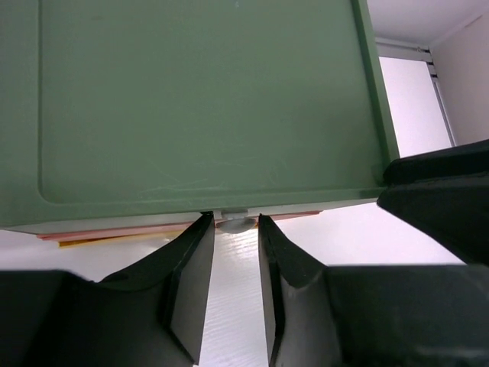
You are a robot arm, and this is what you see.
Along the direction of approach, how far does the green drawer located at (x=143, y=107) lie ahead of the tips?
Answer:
0.021 meters
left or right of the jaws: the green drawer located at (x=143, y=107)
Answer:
Left
